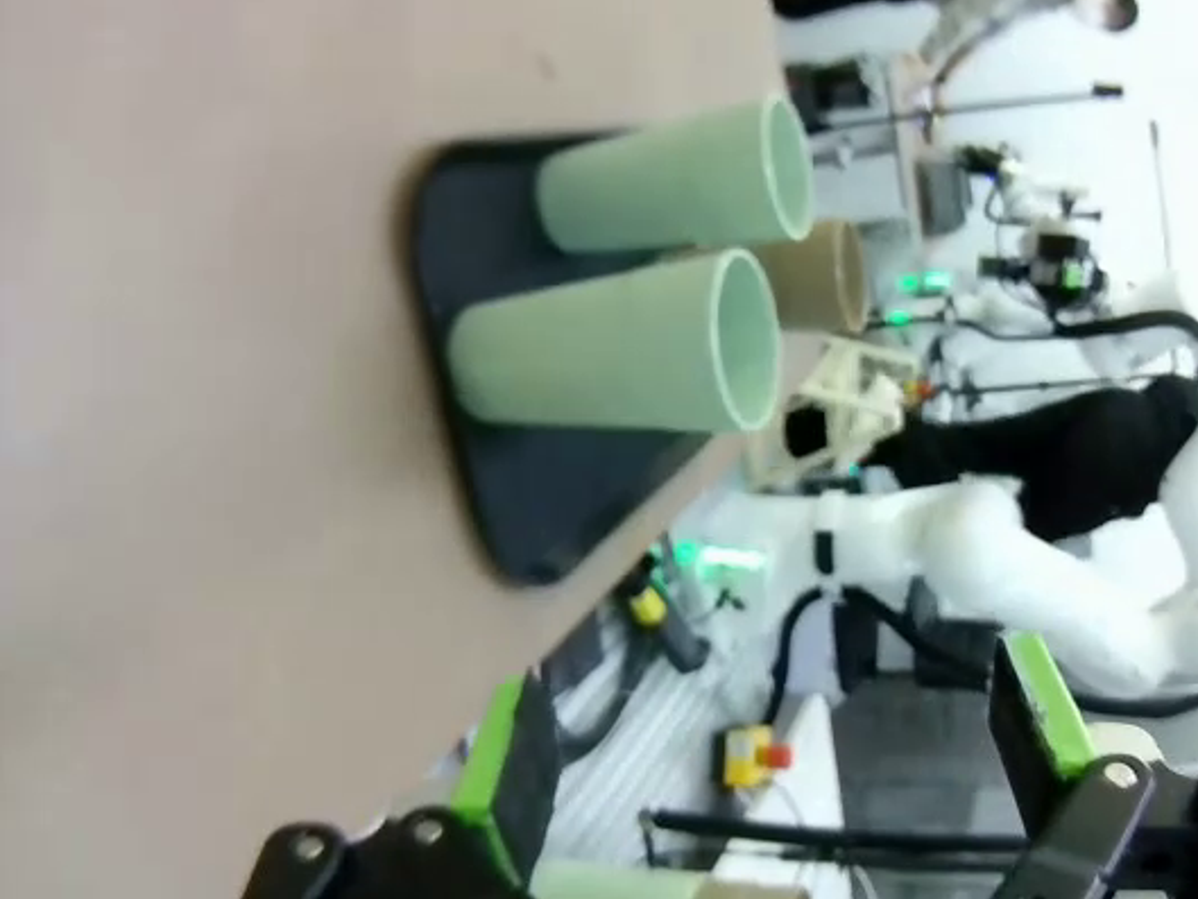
Query: Is the green cup near (712, 177) narrow enough to fit between fingers with a 4 centimeters opening? Format: JSON
Result: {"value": false}
Query: How should the brown cup near (818, 272) be displaced, using the camera's left/right, up/down and forward/back directions, so that it sits where the green cup near (712, 177) is? Use centimetres. Count left and up and forward as positive. Format: JSON
Result: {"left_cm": 7.6, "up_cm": 3.8, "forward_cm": -12.6}
Query: Image-space vertical direction needed to move the black tray near (551, 492) onto the brown cup near (818, 272): up or down? Format: JSON
Result: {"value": "up"}
Query: Keeping the black tray near (551, 492) where it is, which way must the brown cup near (818, 272) be moved to reach it, right or left? Format: JSON
Result: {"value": "left"}
